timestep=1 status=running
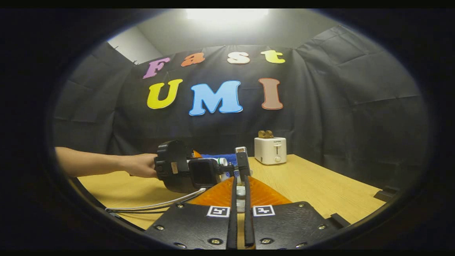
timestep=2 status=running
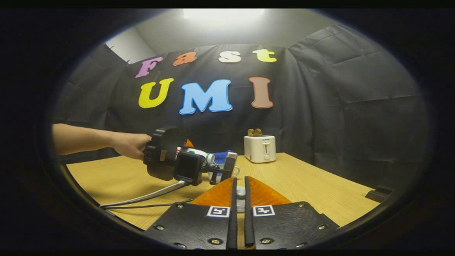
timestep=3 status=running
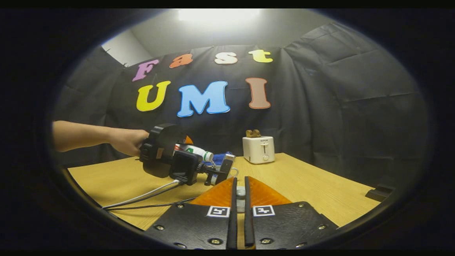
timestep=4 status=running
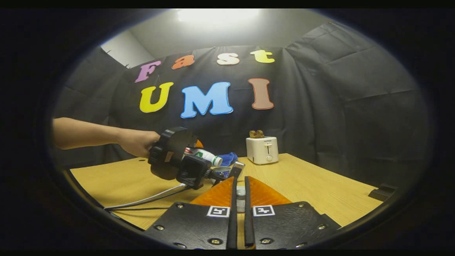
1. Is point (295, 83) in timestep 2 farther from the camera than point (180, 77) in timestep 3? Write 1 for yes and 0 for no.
0
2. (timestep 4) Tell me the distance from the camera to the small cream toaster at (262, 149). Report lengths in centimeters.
About 55.5 centimeters.
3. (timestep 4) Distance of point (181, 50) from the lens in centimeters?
About 141.0 centimeters.
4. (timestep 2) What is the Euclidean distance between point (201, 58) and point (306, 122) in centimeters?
About 98.3 centimeters.
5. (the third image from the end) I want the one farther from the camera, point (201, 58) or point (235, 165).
Point (201, 58).
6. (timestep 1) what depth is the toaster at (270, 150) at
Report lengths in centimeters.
About 54.5 centimeters.
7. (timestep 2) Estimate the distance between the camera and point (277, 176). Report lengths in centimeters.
About 37.6 centimeters.
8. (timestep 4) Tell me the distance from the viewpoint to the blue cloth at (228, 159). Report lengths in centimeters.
About 66.1 centimeters.
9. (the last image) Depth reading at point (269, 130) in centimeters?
About 78.4 centimeters.
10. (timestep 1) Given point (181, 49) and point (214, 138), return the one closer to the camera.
Point (214, 138).
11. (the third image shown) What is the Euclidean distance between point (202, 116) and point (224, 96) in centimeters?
About 21.0 centimeters.
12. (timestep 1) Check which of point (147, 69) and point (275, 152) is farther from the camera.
Point (147, 69).
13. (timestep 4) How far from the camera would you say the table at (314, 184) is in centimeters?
About 24.4 centimeters.
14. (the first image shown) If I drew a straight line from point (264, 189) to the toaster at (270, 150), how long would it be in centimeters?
About 47.4 centimeters.
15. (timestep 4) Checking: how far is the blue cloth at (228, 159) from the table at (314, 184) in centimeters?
About 47.8 centimeters.
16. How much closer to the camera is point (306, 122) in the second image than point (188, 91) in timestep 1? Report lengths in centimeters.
20.9 centimeters.
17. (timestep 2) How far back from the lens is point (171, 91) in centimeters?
About 85.4 centimeters.
